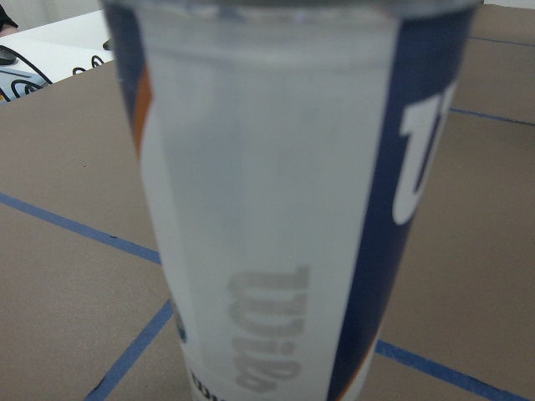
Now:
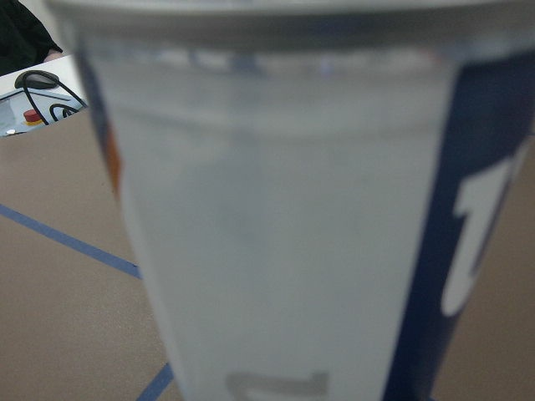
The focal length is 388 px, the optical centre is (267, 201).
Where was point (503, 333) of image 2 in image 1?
[454, 286]
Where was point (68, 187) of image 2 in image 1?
[39, 162]
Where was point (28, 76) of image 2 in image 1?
out of view
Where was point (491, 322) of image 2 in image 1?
[444, 277]
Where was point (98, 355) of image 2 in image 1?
[81, 318]
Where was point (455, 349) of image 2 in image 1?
[411, 301]
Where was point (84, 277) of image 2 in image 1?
[62, 248]
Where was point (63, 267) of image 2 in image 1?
[40, 239]
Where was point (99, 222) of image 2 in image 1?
[73, 196]
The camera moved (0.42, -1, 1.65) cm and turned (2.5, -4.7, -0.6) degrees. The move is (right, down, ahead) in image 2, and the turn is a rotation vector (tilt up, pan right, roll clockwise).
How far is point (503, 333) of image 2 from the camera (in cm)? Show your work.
Match in image 1: (454, 286)
Lens distortion: small
With the camera's turn undone = (454, 286) rotated by (-2.5, 4.7, 0.6) degrees = (496, 310)
Disparity in y = 310 − 333 = -23 px
Pixels from centre = 310 − 201 = 109 px
Depth = (focal length × move down − pixels from centre × move ahead) ÷ disparity = (388 × (-1) − 109 × 1.65) ÷ (-23) = (-388 − 179.85) ÷ (-23) = -567.85 ÷ (-23) = 24.7 cm
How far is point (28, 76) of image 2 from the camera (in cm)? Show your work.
Match in image 1: out of view, so can't triangulate
Depth ≈ 98.3 cm
